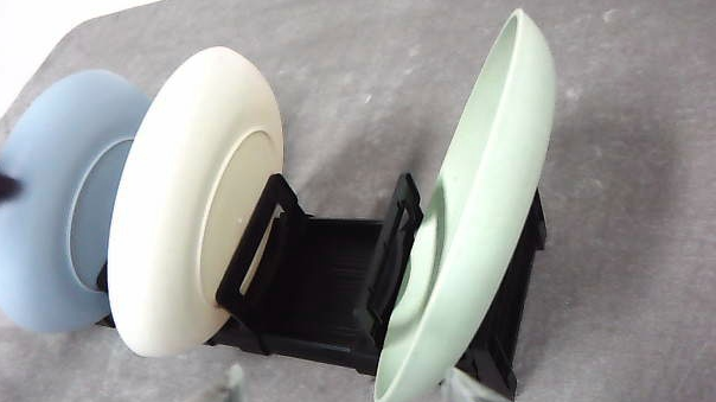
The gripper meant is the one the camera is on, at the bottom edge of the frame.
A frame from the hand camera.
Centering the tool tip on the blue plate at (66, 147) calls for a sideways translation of 17.3 centimeters left.
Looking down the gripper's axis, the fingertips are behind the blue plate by 22.7 centimeters.
